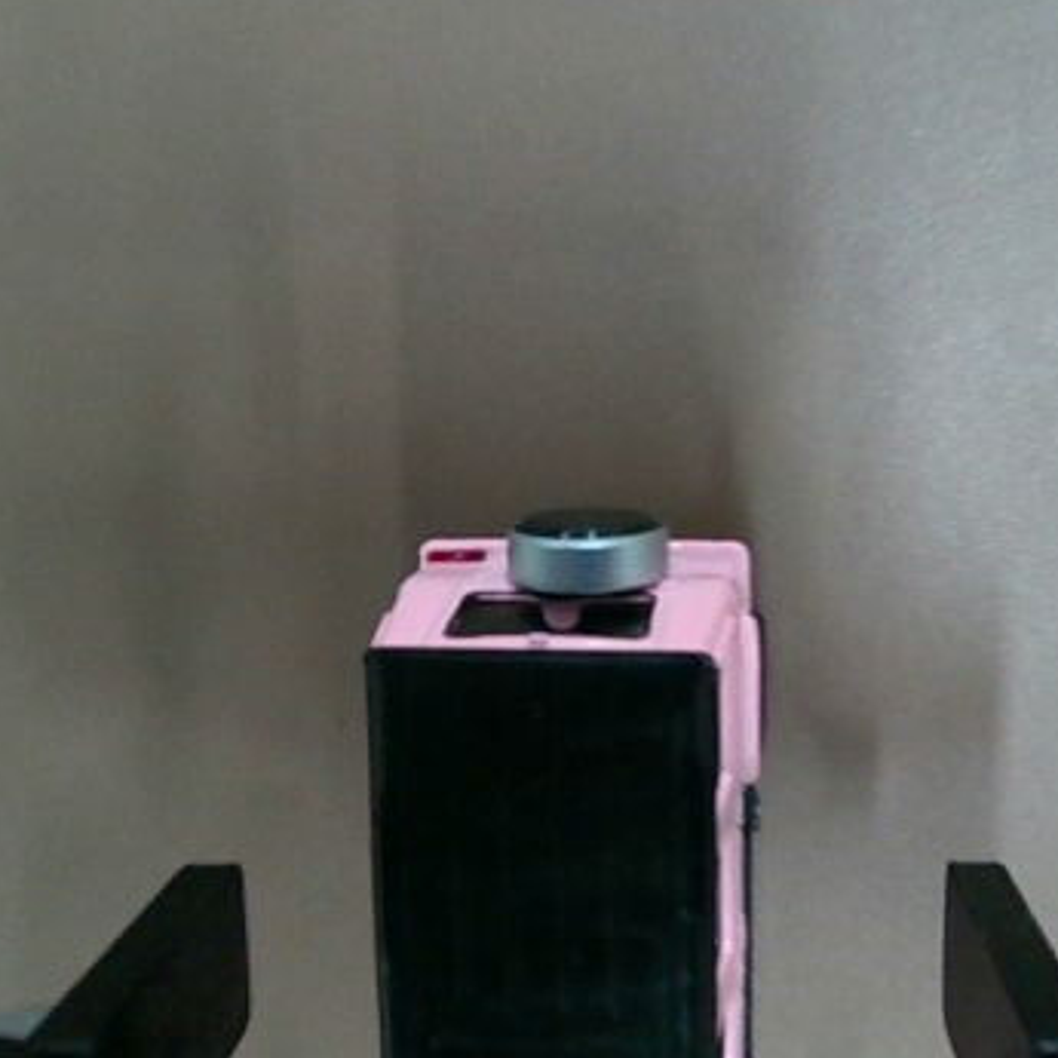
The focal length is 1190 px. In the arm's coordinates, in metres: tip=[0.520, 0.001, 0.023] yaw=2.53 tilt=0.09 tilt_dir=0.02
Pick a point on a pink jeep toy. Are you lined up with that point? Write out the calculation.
Pink jeep toy: pixel (575, 884)
Going straight down, the gripper lands at: (597, 885)
Error right in the image ≈ 0.001 m
Error up in the image ≈ 0.013 m
Image right, in the arm's axes = (cos(yaw), sin(yaw)) = (cos(2.53), sin(2.53)) = (-0.819, 0.574)
Image up, in the arm's axes = (-sin(yaw), cos(yaw)) = (-0.574, -0.819)
Move = error right × image right + error up × image up = 0.001 × (-0.819, 0.574) + 0.013 × (-0.574, -0.819) = (-0.008, -0.010) m
New position = tip + move = (0.520, 0.001) + (-0.008, -0.010) = (0.512, -0.009) m
Length of the move = √((-0.008)² + (-0.010)²) = 0.013 m
Lined up (within 0.02 m)? 0.013 < 0.02, so yes
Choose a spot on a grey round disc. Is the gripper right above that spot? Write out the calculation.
Grey round disc: pixel (593, 553)
Going straight down, the gripper lands at: (597, 885)
Error right in the image ≈ 0.002 m
Error up in the image ≈ 0.049 m
Image right, in the arm's axes = (cos(yaw), sin(yaw)) = (cos(2.53), sin(2.53)) = (-0.819, 0.574)
Image up, in the arm's axes = (-sin(yaw), cos(yaw)) = (-0.574, -0.819)
Move = error right × image right + error up × image up = 0.002 × (-0.819, 0.574) + 0.049 × (-0.574, -0.819) = (-0.030, -0.039) m
New position = tip + move = (0.520, 0.001) + (-0.030, -0.039) = (0.490, -0.038) m
Length of the move = √((-0.030)² + (-0.039)²) = 0.049 m
Lined up (within 0.02 m)? 0.049 ≥ 0.02, so no
